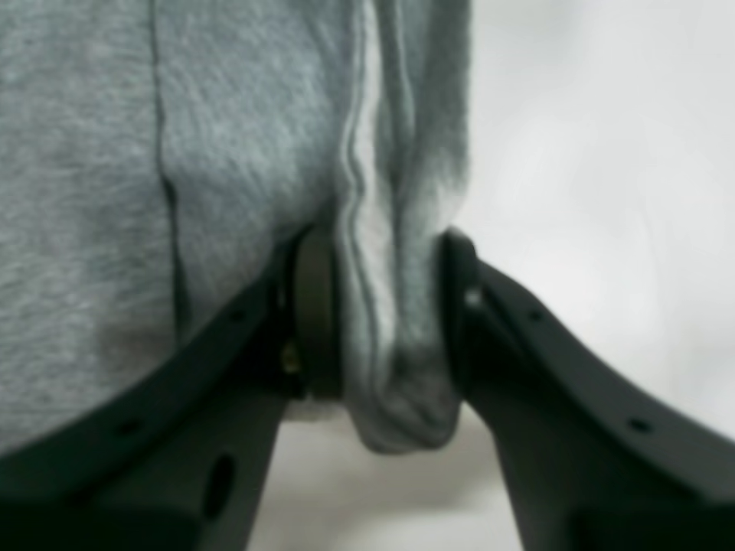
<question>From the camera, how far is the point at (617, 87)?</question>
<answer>12.9 cm.</answer>
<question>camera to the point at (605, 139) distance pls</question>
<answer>13.0 cm.</answer>
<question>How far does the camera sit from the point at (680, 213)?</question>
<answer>12.8 cm.</answer>
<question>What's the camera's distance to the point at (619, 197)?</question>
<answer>13.0 cm.</answer>
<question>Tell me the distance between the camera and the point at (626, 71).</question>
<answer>12.8 cm.</answer>
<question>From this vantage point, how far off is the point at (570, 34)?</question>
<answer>13.0 cm.</answer>
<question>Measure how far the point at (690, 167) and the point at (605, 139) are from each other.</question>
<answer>2.8 cm.</answer>
